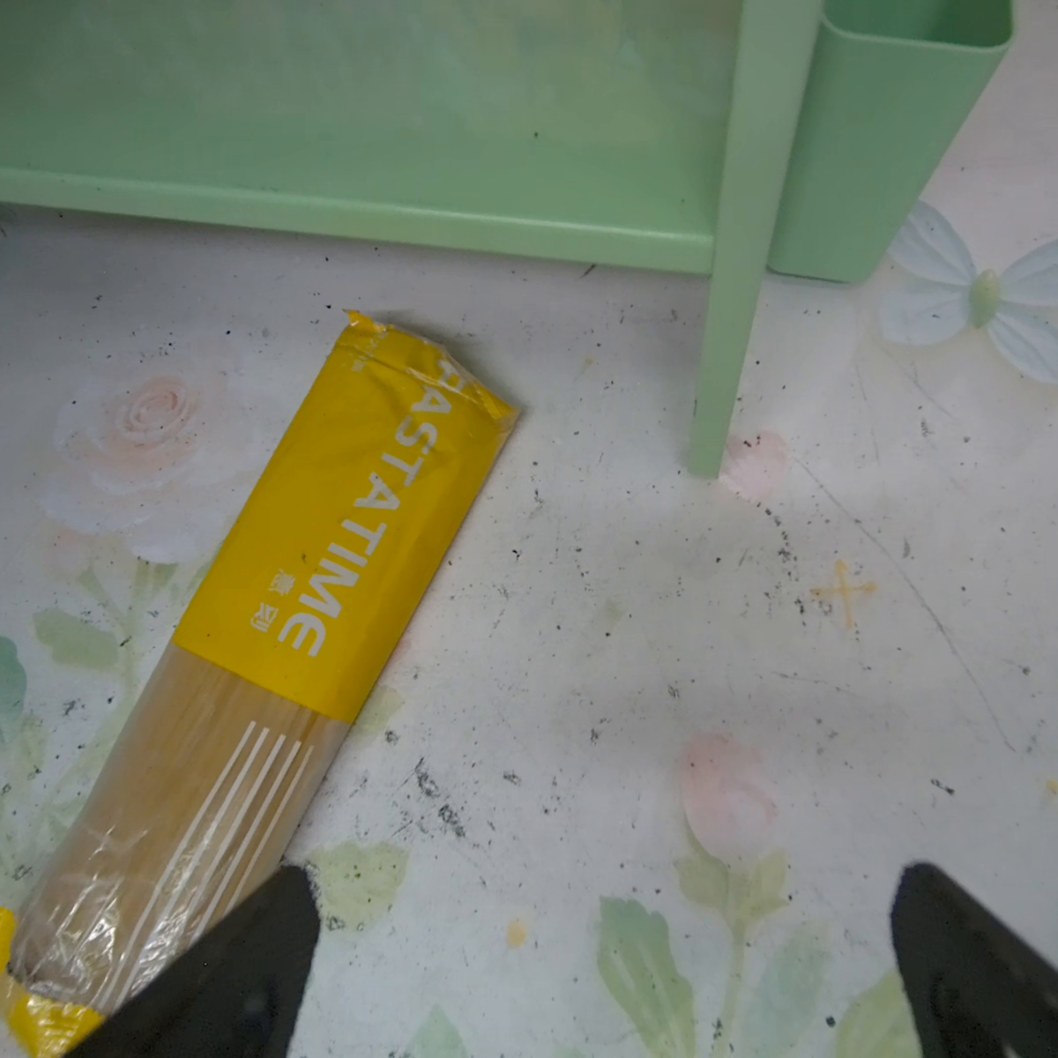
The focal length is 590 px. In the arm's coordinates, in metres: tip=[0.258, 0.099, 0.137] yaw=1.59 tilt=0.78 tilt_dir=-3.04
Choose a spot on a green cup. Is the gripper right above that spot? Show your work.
Green cup: at (905, 56)
Where the gripper would land: (625, 821)
Offset right in the picture ≈ 0.094 m
Offset up in the picture ≈ 0.214 m
Picture right, in the arm's axes = (cos(yaw), sin(yaw)) = (cos(1.59), sin(1.59)) = (-0.019, 1.000)
Picture up, in the arm's axes = (-sin(yaw), cos(yaw)) = (-1.000, -0.019)
Move = offset right * picture right + offset up * picture up = 0.094 * (-0.019, 1.000) + 0.214 * (-1.000, -0.019) = (-0.216, 0.090) m
Target = tip + move = (0.258, 0.099) + (-0.216, 0.090) = (0.042, 0.189) m
Distance to move = sqrt((-0.216)^2 + 0.090^2) = 0.234 m
Lined up (within 0.02 m)? 0.234 >= 0.02, so no
